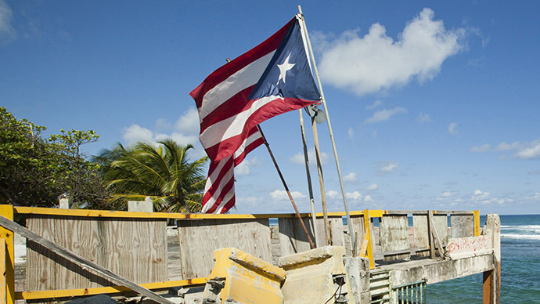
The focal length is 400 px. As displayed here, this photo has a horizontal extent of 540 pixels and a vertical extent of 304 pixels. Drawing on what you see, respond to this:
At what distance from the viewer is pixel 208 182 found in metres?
7.76

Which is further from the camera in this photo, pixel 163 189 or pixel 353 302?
pixel 163 189

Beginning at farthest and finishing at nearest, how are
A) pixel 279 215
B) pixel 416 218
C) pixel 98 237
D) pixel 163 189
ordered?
1. pixel 163 189
2. pixel 416 218
3. pixel 279 215
4. pixel 98 237

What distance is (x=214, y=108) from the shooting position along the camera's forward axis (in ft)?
24.8

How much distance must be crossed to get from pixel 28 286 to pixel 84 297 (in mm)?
665

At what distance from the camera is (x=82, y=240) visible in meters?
5.17

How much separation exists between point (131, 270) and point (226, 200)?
270 cm

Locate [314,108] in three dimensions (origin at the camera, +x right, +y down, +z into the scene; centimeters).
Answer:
(83, -82, 751)

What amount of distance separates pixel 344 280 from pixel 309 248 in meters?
1.59

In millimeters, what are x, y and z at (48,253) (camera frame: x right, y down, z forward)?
(-2710, 1238, 4875)

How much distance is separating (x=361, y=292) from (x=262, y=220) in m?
2.10

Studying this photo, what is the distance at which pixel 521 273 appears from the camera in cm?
2817

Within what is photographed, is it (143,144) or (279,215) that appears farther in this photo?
(143,144)

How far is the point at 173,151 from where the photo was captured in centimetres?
2541

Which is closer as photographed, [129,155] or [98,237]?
[98,237]

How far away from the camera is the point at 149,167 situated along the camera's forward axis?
80.5 ft

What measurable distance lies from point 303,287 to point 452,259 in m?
5.65

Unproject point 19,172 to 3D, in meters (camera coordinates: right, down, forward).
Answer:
(-11.39, 0.94, 18.12)

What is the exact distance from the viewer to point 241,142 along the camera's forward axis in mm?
7168

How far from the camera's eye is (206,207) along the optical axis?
7688 millimetres

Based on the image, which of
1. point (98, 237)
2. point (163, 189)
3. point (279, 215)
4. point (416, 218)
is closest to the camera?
point (98, 237)

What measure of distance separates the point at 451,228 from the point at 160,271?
30.5ft

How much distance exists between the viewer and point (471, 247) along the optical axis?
418 inches
